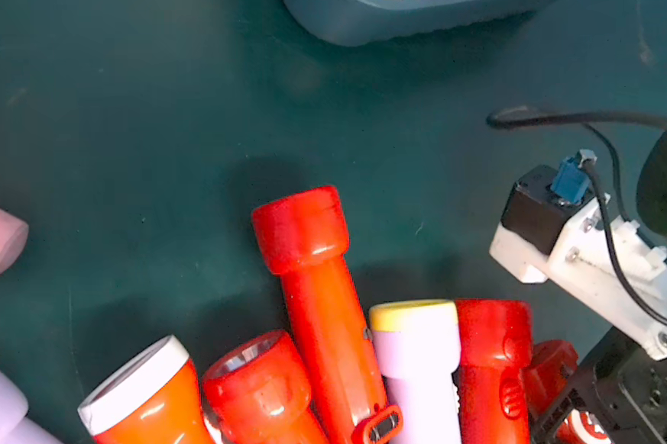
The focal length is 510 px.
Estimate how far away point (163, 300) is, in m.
0.25
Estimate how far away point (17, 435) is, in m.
0.20
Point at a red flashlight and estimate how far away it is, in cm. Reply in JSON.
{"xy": [300, 224], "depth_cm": 24.0}
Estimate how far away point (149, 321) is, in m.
0.25
